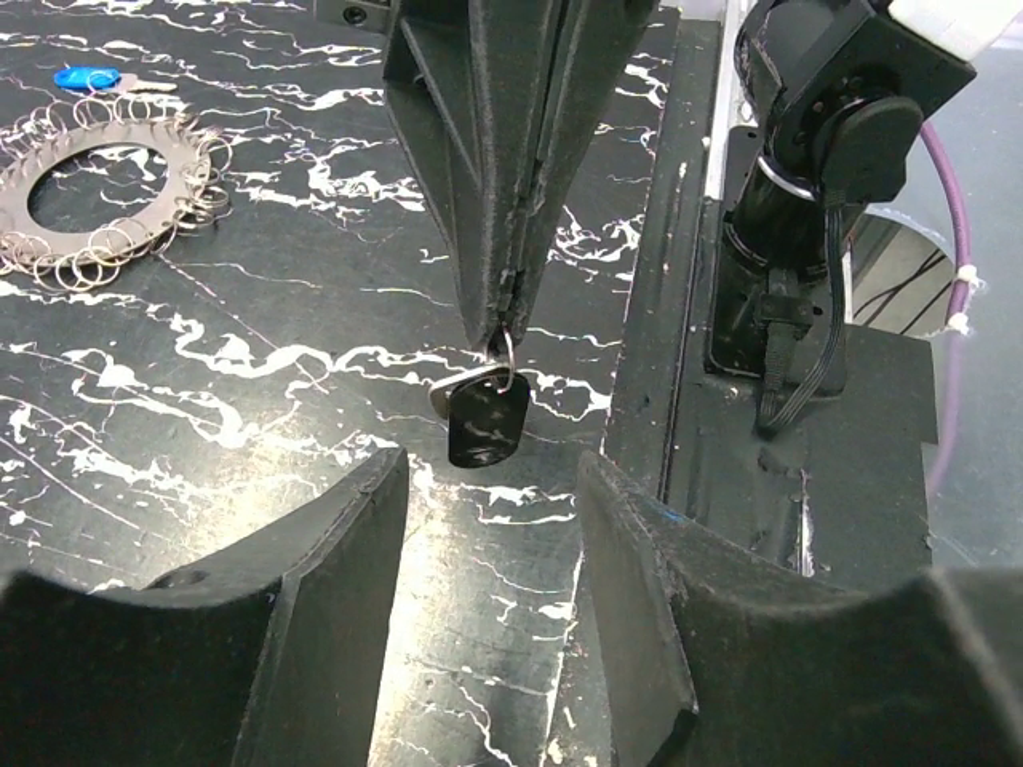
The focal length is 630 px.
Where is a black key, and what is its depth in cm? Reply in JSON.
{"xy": [485, 416], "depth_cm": 16.0}
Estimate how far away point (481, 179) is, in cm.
13.7
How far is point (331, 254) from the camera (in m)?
0.369
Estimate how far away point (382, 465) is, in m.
0.128
